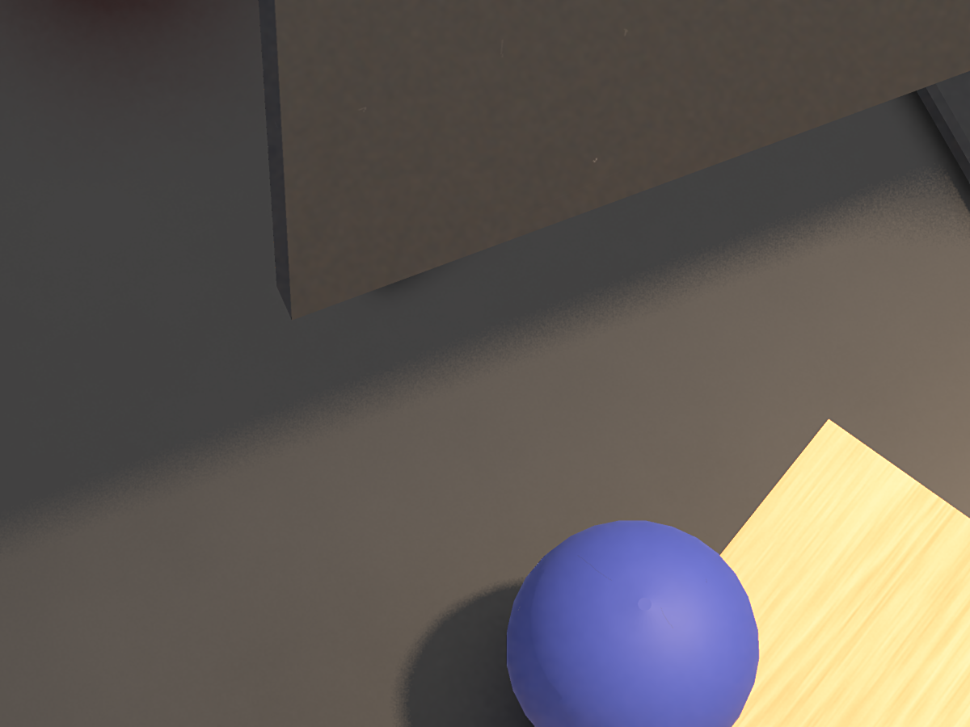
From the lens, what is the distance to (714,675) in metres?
0.569

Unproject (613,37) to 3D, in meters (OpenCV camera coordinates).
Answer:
(0.023, -0.058, 0.467)

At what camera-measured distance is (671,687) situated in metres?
0.564

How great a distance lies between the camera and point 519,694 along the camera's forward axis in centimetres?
58.4

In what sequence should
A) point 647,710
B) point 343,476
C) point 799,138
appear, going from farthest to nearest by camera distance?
point 799,138
point 343,476
point 647,710

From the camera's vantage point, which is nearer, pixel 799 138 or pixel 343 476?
pixel 343 476

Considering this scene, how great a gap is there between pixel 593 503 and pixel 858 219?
10.5cm

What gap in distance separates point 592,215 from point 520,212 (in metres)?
0.157

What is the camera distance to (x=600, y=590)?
1.865 ft

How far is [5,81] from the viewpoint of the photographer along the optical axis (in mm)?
679

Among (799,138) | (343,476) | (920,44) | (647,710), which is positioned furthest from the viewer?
(799,138)

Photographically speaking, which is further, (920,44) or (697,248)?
(697,248)

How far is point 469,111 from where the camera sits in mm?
469

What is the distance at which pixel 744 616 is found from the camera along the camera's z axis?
578 millimetres

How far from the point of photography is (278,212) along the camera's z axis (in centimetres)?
48.2

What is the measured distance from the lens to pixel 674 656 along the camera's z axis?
564 mm

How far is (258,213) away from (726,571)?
162 mm

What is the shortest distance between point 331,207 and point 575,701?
0.143 m

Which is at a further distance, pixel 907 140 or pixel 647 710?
pixel 907 140

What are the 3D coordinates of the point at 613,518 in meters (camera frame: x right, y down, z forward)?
(0.031, 0.038, 0.635)

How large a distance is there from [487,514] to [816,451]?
0.083m

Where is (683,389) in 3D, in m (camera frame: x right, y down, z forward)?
(0.049, 0.006, 0.651)

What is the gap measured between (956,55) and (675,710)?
0.151 meters
